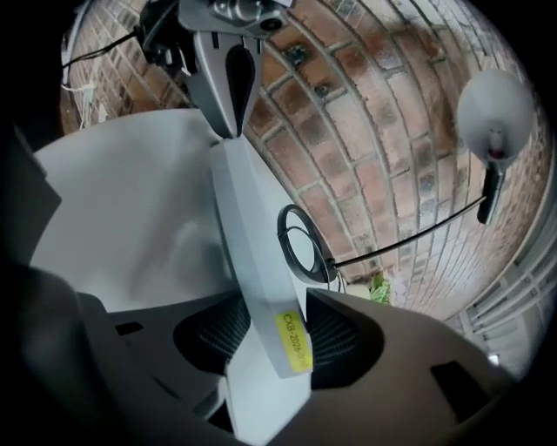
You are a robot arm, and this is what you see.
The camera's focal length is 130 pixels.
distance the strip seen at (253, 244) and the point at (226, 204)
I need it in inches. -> It's about 1.4 inches.
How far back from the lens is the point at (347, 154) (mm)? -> I'd estimate 202 millimetres.
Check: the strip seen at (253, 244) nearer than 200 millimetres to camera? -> Yes
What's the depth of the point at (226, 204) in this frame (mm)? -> Roughly 92 millimetres from the viewpoint.
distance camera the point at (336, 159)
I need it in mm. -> Roughly 213 millimetres.
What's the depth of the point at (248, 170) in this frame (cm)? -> The camera is 9.4 centimetres from the point at (248, 170).
